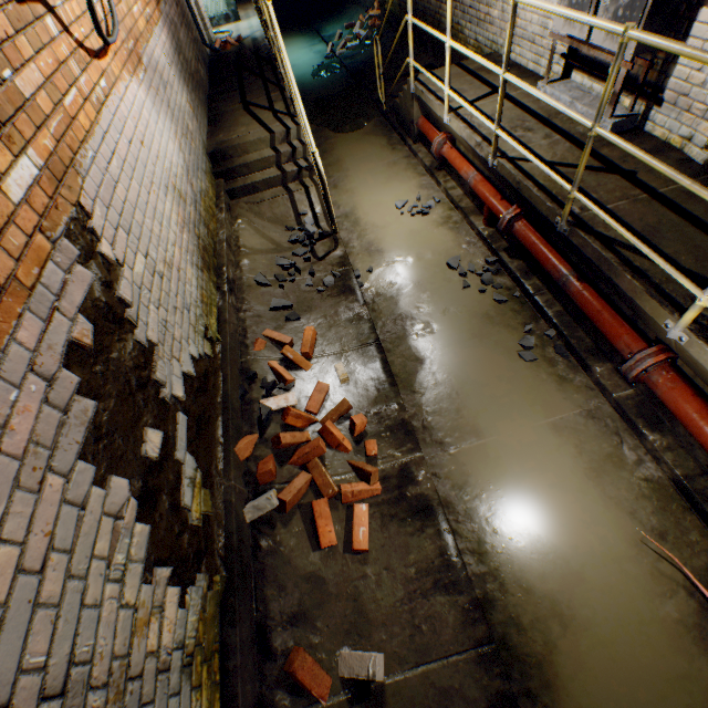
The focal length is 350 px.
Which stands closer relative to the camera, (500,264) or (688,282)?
(688,282)

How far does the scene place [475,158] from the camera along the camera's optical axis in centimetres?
459

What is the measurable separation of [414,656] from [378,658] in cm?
27

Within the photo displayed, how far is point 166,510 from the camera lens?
181 cm

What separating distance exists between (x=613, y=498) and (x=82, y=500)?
3249 millimetres

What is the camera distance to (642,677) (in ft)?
6.80

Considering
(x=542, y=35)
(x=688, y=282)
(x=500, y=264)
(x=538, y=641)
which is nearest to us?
(x=688, y=282)

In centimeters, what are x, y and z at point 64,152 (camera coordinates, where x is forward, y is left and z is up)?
(183, 150, 104)

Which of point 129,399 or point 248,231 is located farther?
point 248,231

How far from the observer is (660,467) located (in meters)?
2.66

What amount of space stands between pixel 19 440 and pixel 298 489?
1751mm

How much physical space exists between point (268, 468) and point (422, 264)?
3.05m

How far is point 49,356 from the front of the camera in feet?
4.48

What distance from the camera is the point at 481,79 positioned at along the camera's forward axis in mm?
4922

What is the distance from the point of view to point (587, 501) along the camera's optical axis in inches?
104

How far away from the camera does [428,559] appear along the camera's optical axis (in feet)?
8.13

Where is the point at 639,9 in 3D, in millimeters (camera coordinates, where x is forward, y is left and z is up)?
(2930, -2367, 2852)

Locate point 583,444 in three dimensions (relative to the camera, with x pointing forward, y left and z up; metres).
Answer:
(2.87, -1.86, -0.73)

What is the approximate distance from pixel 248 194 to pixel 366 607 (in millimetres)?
5147

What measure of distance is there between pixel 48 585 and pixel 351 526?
1864mm

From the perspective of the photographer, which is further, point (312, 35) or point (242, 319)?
point (312, 35)

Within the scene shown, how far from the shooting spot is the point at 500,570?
8.15 ft

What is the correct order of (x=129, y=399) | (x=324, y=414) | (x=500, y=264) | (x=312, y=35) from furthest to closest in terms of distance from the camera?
(x=312, y=35)
(x=500, y=264)
(x=324, y=414)
(x=129, y=399)
